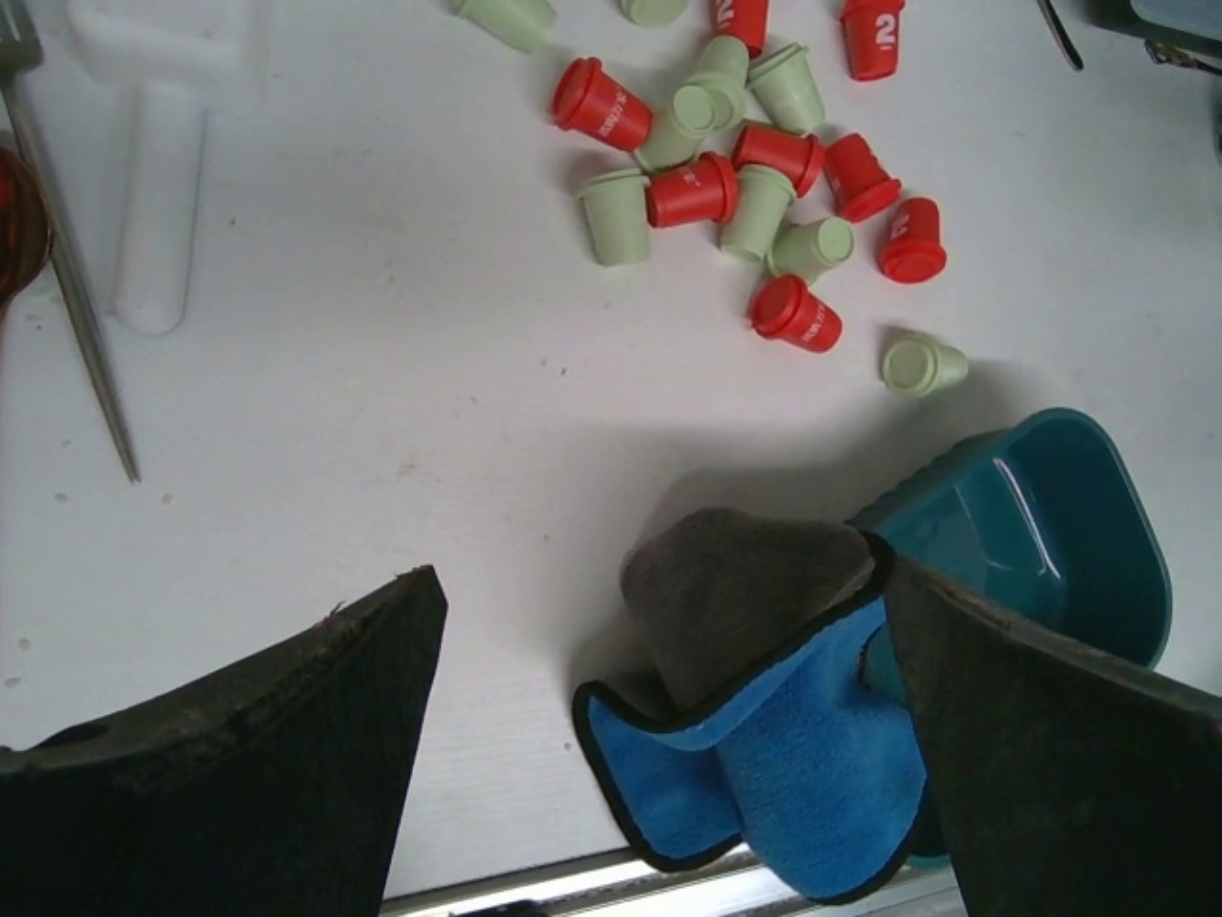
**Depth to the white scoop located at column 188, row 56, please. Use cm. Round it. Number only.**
29

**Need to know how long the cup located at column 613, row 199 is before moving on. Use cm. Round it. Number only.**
4

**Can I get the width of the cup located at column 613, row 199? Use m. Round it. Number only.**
0.03

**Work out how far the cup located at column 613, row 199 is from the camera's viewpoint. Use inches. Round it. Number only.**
14

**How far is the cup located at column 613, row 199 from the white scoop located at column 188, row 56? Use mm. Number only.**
184

